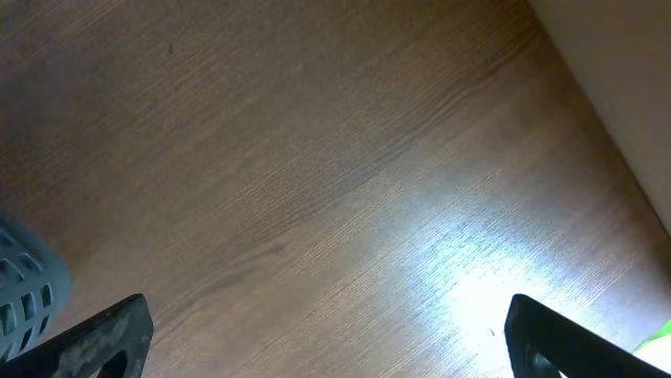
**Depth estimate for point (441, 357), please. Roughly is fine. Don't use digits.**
three hundred eighty millimetres

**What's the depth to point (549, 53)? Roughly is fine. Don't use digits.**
three hundred seventy-nine millimetres

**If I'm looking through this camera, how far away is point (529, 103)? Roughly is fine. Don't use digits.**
three hundred seventy-nine millimetres

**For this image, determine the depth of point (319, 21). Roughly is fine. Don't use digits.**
three hundred forty-one millimetres

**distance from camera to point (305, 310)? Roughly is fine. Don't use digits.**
three hundred fifty-five millimetres

